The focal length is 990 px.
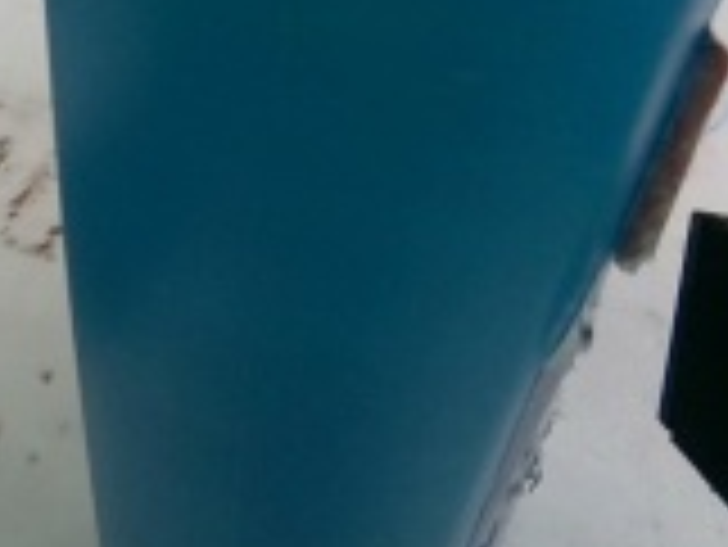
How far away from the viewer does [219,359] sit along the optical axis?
0.257 ft

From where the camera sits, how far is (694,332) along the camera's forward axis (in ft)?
0.352

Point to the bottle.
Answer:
[395, 169]

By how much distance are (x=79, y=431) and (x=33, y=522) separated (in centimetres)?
1.8

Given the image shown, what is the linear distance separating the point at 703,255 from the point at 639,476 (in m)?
0.088

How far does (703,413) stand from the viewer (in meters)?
0.106

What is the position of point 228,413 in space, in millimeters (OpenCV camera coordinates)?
(-12, 12, 82)

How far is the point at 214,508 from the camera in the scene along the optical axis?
3.59 inches

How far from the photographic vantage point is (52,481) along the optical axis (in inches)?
6.48

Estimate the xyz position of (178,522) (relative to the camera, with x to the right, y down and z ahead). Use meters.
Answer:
(-0.018, 0.024, 0.095)

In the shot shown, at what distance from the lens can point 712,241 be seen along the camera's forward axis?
0.104 metres

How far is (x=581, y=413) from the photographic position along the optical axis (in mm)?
190

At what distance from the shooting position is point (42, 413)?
17.2cm
